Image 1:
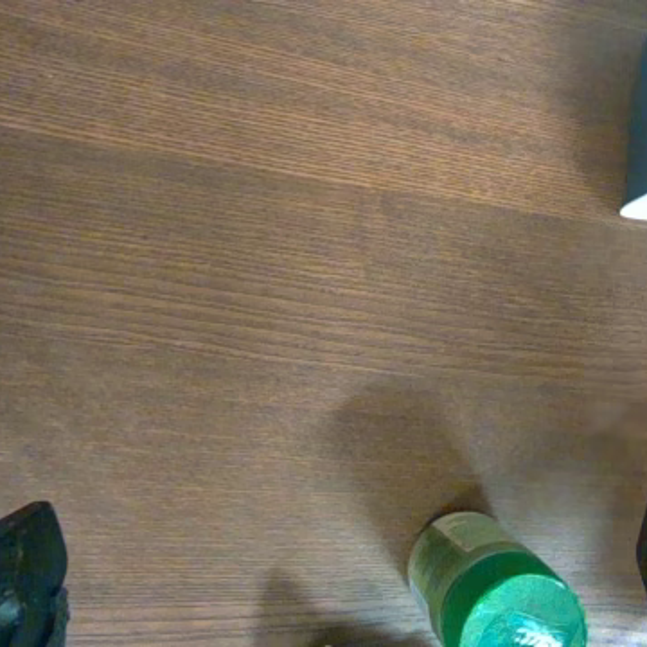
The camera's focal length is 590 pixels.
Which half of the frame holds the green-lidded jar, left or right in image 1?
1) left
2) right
2) right
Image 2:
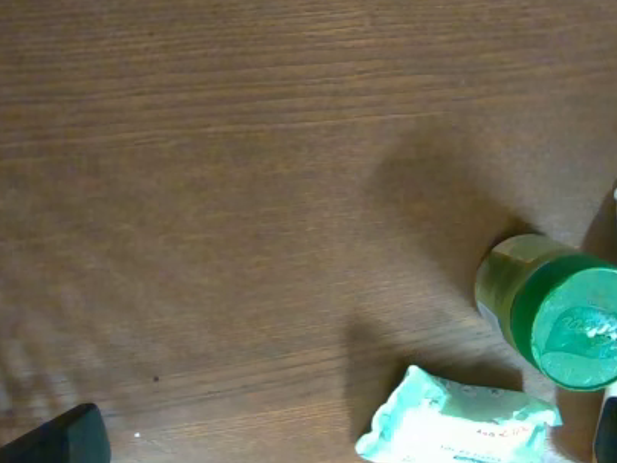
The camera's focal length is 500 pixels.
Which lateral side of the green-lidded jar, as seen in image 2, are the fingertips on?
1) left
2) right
1) left
